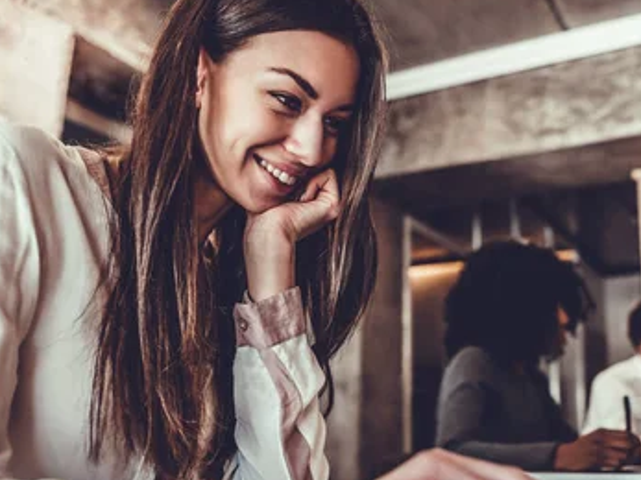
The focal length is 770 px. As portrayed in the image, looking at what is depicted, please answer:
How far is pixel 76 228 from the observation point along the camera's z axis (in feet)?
2.99

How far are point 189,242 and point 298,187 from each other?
0.28m

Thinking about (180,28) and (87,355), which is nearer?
(87,355)

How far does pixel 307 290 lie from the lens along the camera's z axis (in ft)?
4.23

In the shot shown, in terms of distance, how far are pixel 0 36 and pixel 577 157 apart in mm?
2888

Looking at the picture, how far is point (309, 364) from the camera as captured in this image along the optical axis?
43.1 inches

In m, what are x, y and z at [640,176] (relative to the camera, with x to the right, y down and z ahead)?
(1.91, -0.39, 4.46)

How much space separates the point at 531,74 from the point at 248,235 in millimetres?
3492

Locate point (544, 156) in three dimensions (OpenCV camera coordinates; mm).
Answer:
(1248, -472, 4226)

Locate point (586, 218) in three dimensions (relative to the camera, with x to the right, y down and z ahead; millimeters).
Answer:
(2360, -194, 6646)

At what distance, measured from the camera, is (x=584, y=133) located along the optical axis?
160 inches

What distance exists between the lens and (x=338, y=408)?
4.66 meters

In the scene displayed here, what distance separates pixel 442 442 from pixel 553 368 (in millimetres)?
4018

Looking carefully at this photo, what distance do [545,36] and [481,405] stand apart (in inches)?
101

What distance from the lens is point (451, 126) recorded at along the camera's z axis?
4.53m

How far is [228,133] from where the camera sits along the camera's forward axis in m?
1.17

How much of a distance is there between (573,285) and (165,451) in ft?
6.93

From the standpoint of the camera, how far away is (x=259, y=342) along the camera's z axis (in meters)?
1.08

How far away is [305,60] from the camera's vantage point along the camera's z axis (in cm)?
116

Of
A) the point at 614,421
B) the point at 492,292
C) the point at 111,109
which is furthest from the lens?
the point at 111,109

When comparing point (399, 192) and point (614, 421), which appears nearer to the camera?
point (614, 421)

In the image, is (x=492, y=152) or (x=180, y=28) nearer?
(x=180, y=28)

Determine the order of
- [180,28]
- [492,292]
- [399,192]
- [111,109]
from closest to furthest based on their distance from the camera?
[180,28], [492,292], [111,109], [399,192]
